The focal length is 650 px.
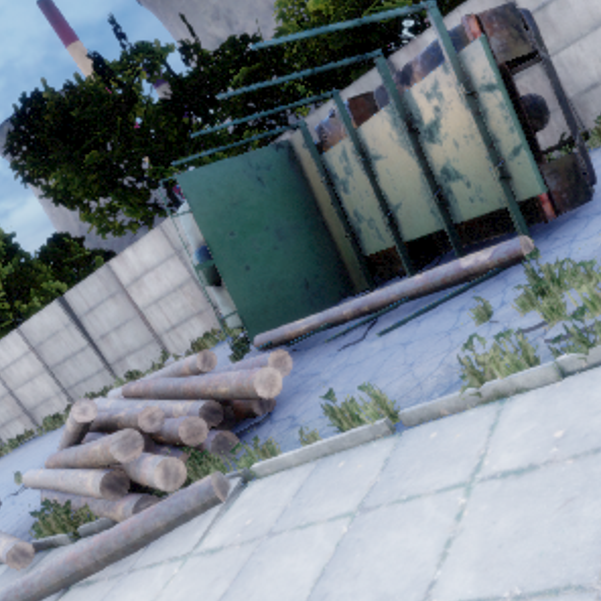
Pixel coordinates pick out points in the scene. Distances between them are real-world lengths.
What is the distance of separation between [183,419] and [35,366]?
19.4m

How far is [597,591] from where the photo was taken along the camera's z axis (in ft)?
8.89

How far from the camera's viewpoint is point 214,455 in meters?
7.33

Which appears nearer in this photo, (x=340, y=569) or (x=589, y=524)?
(x=589, y=524)

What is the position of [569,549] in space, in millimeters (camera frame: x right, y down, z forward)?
(1316, 1205, 3040)

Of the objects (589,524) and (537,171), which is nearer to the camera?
(589,524)

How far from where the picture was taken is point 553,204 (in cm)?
801

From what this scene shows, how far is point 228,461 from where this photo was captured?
716 cm

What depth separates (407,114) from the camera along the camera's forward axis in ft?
29.9

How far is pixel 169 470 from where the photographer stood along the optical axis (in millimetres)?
6851

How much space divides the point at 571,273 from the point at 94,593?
18.3 ft

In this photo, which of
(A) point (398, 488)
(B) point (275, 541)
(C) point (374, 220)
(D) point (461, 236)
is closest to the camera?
(A) point (398, 488)

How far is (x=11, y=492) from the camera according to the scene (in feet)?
54.3

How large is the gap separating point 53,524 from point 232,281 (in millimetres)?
4706

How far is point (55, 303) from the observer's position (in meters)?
23.4

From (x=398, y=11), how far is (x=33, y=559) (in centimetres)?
854

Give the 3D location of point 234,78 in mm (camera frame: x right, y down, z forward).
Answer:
(-2001, -7233, 21316)

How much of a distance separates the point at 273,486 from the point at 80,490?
3437mm

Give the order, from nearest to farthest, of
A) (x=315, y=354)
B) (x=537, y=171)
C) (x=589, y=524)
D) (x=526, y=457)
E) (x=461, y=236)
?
1. (x=589, y=524)
2. (x=526, y=457)
3. (x=537, y=171)
4. (x=461, y=236)
5. (x=315, y=354)

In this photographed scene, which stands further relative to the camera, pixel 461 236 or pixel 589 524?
pixel 461 236

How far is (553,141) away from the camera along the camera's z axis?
13068 millimetres

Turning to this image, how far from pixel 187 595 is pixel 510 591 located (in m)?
3.05

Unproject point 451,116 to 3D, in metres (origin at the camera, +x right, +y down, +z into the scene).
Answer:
(2.03, -2.44, 8.33)
